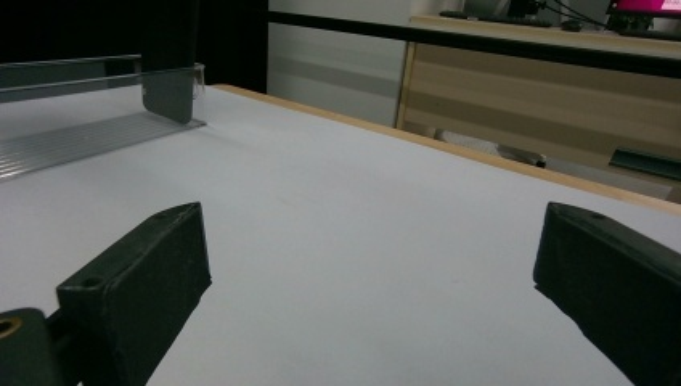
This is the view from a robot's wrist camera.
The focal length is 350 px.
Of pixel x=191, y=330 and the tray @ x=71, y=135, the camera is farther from the tray @ x=71, y=135.
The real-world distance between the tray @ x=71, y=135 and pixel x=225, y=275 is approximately 9.3 in.
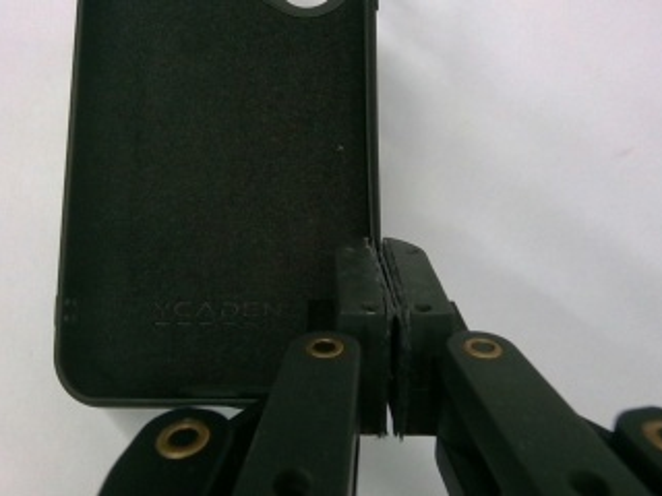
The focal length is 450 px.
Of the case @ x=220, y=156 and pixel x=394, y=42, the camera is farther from pixel x=394, y=42.
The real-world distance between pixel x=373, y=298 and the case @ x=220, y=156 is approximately 1.8 in.
